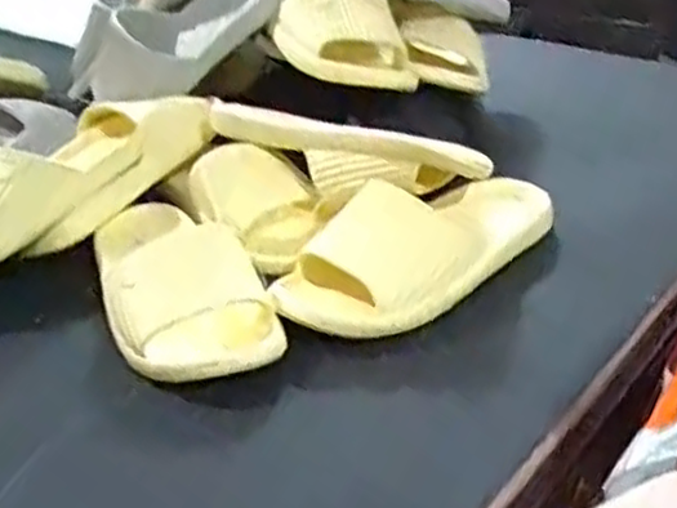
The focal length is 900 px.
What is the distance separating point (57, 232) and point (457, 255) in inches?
12.40

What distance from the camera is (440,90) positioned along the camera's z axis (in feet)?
2.96

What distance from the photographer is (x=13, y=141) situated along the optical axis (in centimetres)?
87.4

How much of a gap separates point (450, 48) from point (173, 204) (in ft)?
1.12

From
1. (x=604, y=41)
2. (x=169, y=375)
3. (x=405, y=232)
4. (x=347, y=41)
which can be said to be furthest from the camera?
(x=604, y=41)

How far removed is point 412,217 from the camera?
2.119ft

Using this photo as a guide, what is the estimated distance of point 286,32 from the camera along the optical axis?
84.2 cm

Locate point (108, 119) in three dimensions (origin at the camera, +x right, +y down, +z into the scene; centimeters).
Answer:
(-20.9, -12.3, 83.2)

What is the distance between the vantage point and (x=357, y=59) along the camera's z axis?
0.83m

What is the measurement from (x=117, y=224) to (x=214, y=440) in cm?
23.7

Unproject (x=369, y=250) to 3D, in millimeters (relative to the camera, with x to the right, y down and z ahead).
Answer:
(22, -2, 638)

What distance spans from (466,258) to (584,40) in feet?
2.89

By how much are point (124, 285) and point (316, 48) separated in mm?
307

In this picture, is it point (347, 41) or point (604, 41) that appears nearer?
point (347, 41)

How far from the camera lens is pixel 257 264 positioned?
2.130 feet

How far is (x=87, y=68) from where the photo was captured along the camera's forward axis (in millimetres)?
989

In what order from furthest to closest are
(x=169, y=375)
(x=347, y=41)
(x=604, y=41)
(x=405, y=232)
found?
(x=604, y=41) → (x=347, y=41) → (x=405, y=232) → (x=169, y=375)

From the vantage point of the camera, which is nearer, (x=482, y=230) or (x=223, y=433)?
(x=223, y=433)

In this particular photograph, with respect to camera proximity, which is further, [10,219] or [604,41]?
[604,41]

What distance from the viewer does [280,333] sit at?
0.60m

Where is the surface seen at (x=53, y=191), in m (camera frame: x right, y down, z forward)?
(-0.222, -0.049, 0.710)

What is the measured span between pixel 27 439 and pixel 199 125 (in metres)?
0.33

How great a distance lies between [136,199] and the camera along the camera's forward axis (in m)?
0.76
